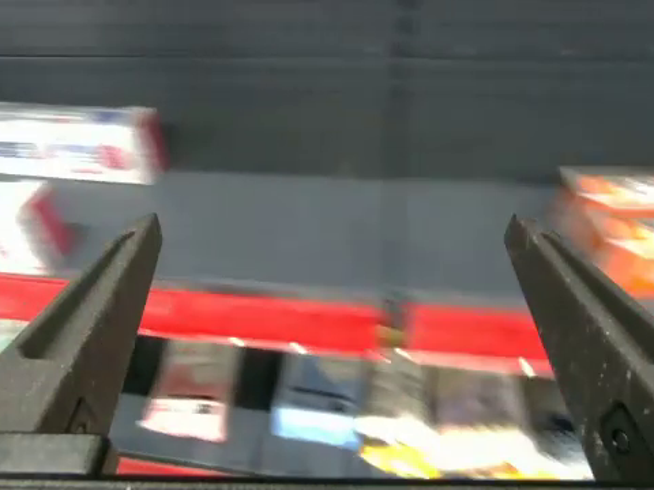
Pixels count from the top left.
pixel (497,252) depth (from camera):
13.9 in
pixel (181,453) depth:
25.2 in
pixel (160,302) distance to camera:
13.0 in
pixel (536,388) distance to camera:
27.4 in
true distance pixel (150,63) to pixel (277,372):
19.7 in
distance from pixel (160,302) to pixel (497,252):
10.3 in
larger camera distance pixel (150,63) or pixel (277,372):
Pixel (277,372)
